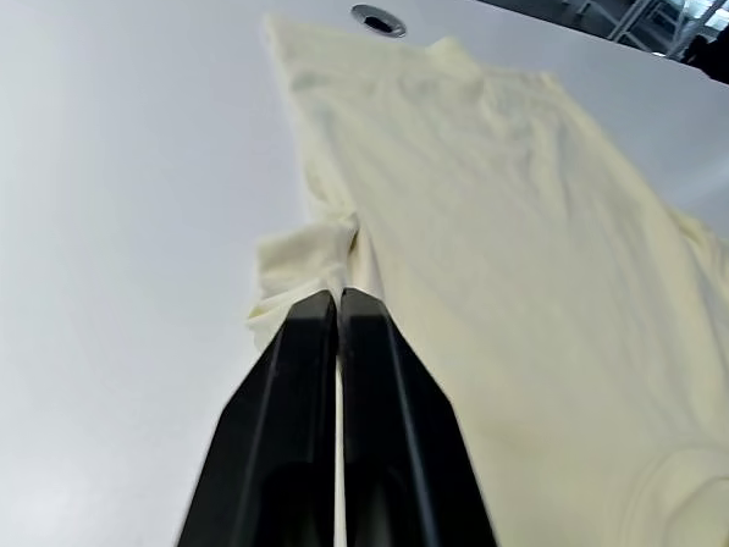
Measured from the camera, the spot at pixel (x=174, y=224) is 0.194 m away.
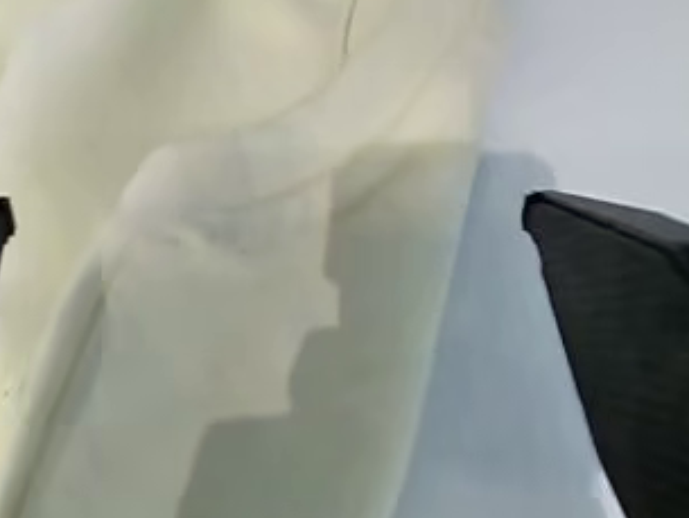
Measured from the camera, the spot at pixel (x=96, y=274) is 0.109 m away.
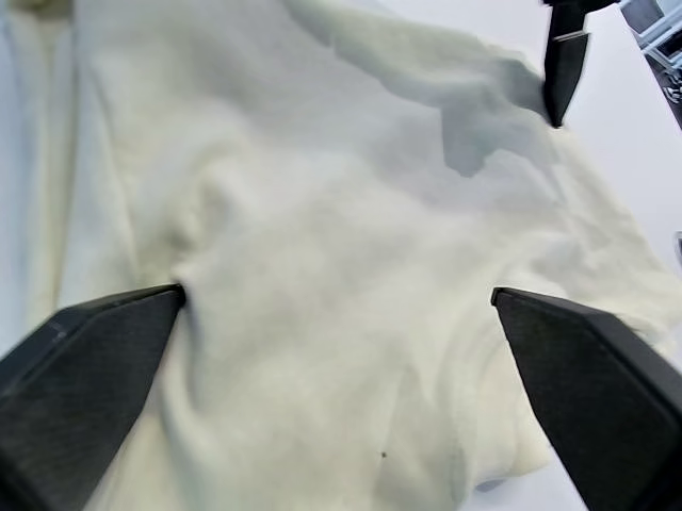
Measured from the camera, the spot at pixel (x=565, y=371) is 0.070 m away.
